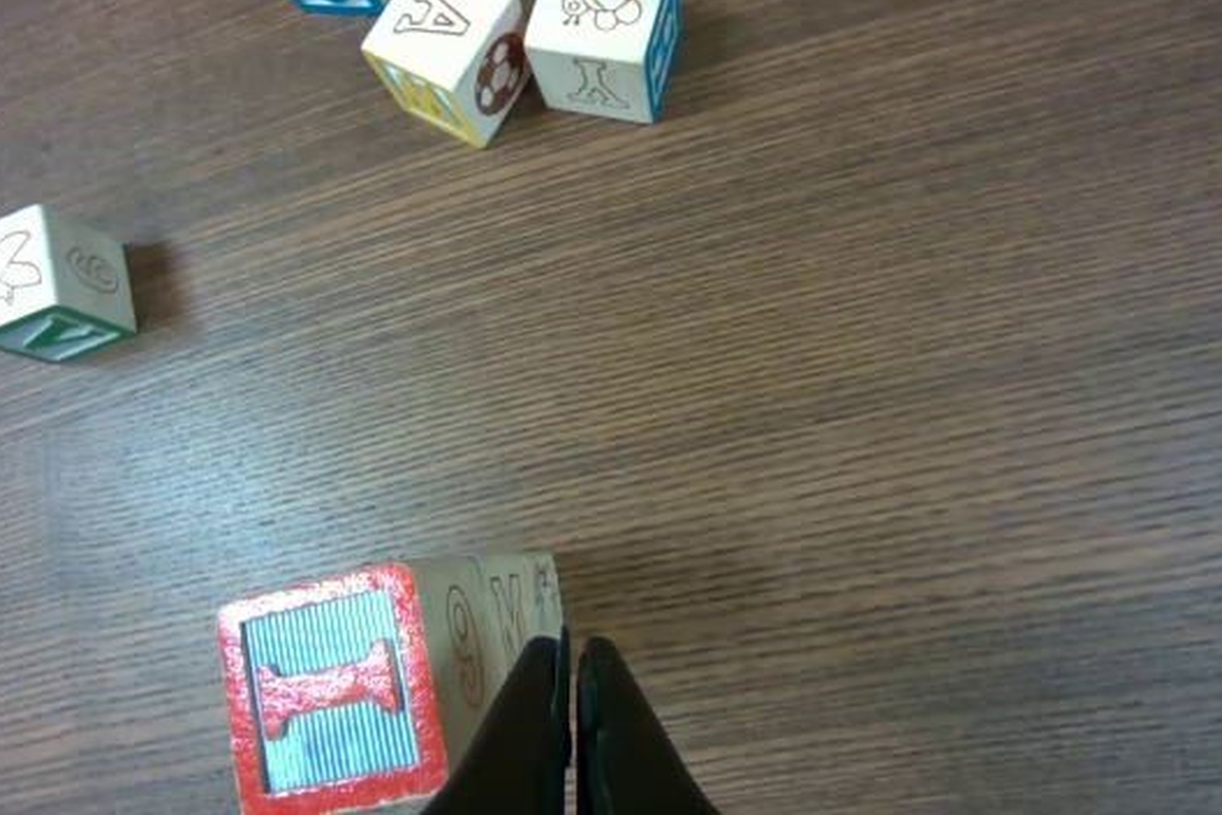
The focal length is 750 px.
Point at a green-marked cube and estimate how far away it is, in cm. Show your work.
Pixel: (42, 278)
Edges: (31, 208), (54, 359)
Size in pixels = √((54 - 31)² + (359 - 208)²) = 153 px
Physical size ≈ 4.3 cm
Distance from the camera = focal length · physical size / size in pixels = 750 · 4.3 / 153 = 21.1 cm
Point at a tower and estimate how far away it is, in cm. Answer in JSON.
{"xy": [336, 686], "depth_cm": 10.0}
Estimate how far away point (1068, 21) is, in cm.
18.8
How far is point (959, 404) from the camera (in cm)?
17.7
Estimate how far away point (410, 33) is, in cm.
18.7
